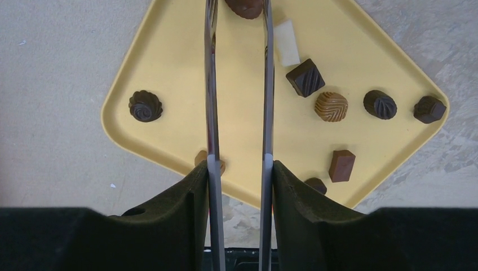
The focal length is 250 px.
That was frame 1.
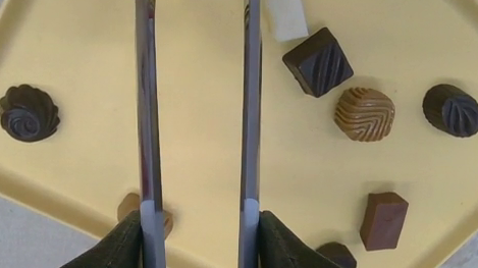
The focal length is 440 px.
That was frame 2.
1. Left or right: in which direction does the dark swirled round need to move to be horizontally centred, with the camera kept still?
left
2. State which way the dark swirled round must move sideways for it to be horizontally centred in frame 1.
left
